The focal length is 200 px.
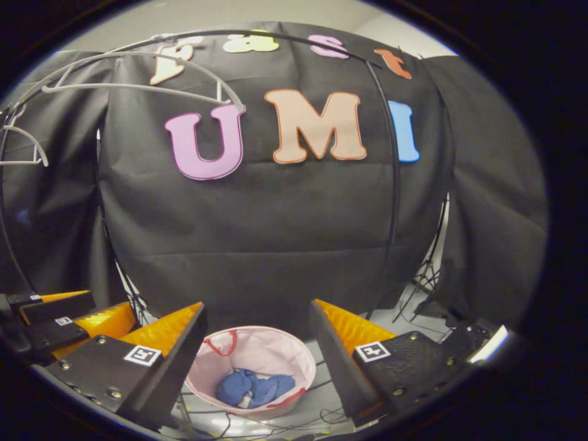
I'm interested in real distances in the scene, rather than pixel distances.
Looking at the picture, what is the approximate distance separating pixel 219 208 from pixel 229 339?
1.691ft

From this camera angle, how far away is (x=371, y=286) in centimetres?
82.2

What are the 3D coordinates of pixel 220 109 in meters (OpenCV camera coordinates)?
(-0.223, -0.429, 0.524)

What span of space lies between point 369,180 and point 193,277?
79.4 cm

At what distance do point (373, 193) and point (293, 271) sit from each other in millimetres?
455

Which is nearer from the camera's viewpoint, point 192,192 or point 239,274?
point 192,192

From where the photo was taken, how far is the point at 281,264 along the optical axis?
28.16 inches

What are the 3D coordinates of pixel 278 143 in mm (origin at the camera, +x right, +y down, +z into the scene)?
(-42, -288, 595)

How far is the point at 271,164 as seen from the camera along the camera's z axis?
24.28 inches

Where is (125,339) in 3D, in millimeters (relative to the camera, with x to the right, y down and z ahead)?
(-89, 77, 57)

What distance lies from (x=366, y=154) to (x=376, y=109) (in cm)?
23.1

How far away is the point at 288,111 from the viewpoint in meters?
0.556

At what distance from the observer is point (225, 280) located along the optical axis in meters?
0.696

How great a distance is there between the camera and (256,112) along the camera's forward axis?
1.807 ft

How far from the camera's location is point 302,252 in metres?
0.715

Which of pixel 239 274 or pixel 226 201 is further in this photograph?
pixel 239 274

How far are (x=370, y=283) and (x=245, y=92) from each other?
1011 mm

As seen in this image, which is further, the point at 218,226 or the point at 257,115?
the point at 218,226

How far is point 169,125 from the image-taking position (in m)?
0.515

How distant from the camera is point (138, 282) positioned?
2.078 feet

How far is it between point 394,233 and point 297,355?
0.500 meters
